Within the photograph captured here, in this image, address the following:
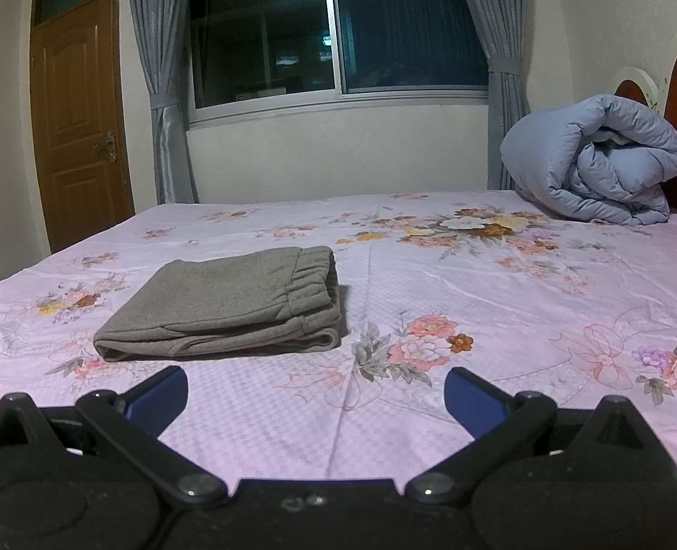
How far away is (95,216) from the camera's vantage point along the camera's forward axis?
6.879 feet

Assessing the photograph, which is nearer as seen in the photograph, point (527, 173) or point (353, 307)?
point (353, 307)

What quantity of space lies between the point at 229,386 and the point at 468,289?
0.356m

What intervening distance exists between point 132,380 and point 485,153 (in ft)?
6.105

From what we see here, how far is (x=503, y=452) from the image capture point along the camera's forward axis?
0.067m

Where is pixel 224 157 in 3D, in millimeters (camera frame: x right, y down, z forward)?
(-583, -608, 1938)

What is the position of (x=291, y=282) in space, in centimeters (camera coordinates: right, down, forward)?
(-5.5, 0.9, 46.8)

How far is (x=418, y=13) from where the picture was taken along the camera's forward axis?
167.3 cm

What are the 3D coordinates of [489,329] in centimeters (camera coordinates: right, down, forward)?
(17.1, 6.2, 42.6)

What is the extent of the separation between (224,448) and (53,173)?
2602mm

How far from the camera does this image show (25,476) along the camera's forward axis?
0.045m

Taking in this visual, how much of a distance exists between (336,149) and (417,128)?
407 millimetres

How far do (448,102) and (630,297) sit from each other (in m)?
1.584

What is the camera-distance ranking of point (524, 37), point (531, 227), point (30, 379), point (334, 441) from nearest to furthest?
point (334, 441) < point (30, 379) < point (531, 227) < point (524, 37)

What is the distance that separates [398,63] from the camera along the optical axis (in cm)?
177.8

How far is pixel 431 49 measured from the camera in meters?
1.733

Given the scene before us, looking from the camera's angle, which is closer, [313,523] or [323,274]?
[313,523]

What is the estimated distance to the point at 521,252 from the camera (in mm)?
680

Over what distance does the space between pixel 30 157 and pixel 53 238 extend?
0.596 m

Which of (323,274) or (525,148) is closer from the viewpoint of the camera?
(323,274)

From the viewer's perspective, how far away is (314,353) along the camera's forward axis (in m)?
0.415

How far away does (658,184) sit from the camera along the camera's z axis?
2.664 ft

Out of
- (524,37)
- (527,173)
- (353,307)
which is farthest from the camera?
(524,37)
